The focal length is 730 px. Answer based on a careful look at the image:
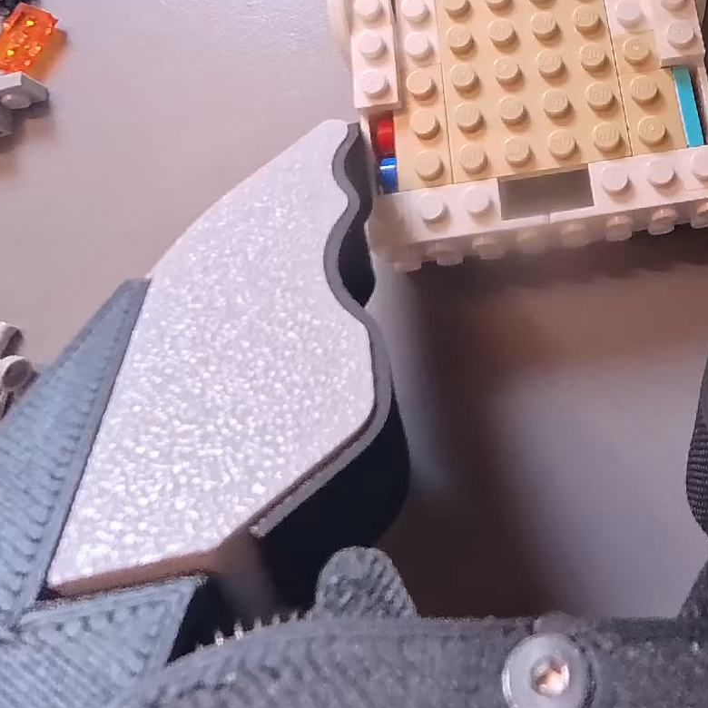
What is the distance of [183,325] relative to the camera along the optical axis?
0.093m

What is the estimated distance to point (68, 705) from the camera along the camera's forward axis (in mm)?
66

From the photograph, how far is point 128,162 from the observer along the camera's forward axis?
0.171 m

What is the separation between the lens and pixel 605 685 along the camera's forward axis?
5.3 cm

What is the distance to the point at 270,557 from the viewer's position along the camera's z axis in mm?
74

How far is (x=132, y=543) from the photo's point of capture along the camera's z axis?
7.4 centimetres

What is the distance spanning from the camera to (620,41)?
0.389 ft

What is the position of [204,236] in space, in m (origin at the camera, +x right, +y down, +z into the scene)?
(-0.018, -0.017, 0.105)

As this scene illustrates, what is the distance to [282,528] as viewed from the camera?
73 mm

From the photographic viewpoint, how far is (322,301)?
0.301 ft
